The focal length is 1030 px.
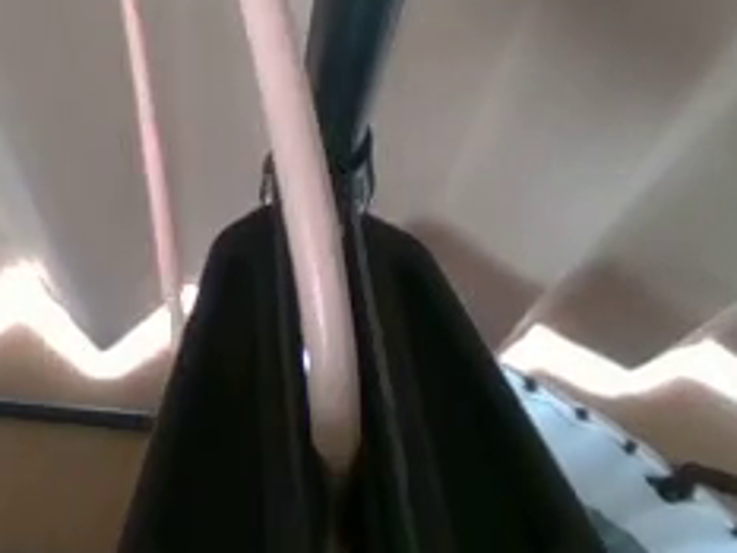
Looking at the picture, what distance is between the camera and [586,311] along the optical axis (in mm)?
1039

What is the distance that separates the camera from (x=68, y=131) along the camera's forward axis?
68.6 centimetres

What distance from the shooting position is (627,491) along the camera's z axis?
0.719 m

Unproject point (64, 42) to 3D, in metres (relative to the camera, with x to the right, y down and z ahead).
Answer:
(-0.177, -0.136, 0.581)

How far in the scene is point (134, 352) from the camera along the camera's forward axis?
1.044 metres

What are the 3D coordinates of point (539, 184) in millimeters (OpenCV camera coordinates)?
(127, -70, 811)

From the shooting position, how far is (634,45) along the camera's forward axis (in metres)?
0.640

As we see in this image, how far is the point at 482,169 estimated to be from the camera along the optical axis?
79.1cm

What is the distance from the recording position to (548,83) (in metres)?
0.680

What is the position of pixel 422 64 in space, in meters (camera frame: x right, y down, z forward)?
(0.030, -0.129, 0.637)

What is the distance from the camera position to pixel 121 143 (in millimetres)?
712

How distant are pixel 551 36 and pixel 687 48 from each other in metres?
0.082

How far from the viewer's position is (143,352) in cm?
104.9
